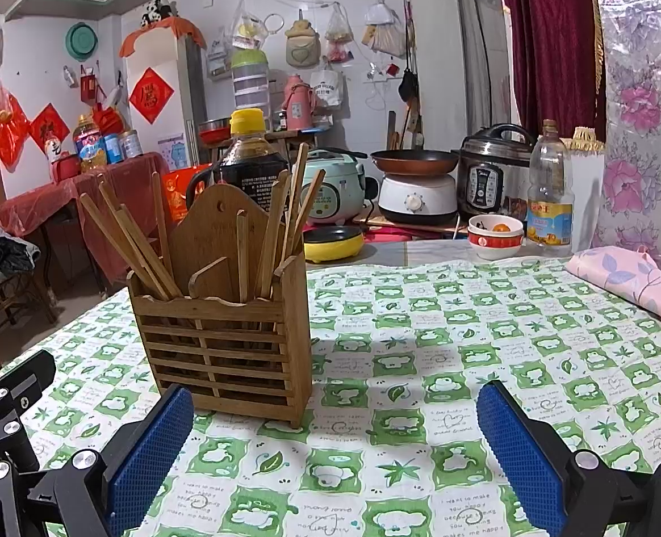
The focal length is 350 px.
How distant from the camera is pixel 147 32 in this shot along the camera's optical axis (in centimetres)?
189.9

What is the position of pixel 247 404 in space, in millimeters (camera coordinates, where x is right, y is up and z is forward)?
(-71, -115, 276)

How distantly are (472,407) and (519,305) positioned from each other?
237 mm

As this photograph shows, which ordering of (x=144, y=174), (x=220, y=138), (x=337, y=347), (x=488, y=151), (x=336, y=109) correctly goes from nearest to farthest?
(x=337, y=347) → (x=488, y=151) → (x=144, y=174) → (x=220, y=138) → (x=336, y=109)

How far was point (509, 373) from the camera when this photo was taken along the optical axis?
30.5 cm

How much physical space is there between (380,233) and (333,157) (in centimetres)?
25.9

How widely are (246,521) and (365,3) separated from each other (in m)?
2.706

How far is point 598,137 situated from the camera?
51.9 cm

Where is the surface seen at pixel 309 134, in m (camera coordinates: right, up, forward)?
(-0.133, 0.851, 2.110)

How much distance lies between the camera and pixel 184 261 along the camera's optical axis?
312mm

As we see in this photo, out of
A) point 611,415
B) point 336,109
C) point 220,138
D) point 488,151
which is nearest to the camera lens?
point 611,415

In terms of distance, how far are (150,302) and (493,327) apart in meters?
0.377

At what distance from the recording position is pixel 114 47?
2.233 meters

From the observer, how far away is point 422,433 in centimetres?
25.3

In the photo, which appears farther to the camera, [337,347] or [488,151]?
[488,151]

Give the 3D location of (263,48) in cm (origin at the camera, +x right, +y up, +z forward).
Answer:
(-49.4, 163.1, 218.3)

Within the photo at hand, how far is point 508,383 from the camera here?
0.291m

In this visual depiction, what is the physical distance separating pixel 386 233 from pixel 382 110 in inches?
66.27

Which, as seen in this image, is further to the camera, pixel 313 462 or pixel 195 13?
pixel 195 13

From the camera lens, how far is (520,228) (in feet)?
2.110

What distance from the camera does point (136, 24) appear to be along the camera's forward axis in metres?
2.163

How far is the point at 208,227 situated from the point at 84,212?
1566 millimetres

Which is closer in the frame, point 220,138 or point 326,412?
point 326,412
